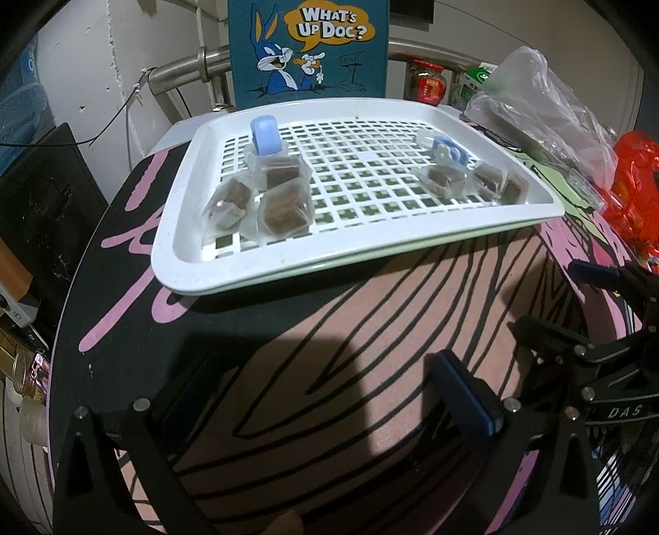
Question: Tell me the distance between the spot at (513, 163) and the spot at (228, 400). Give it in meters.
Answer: 0.310 m

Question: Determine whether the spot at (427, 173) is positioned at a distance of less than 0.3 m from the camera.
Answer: yes

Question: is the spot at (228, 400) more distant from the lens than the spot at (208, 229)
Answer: no

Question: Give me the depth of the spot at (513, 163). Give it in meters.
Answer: 0.189 m

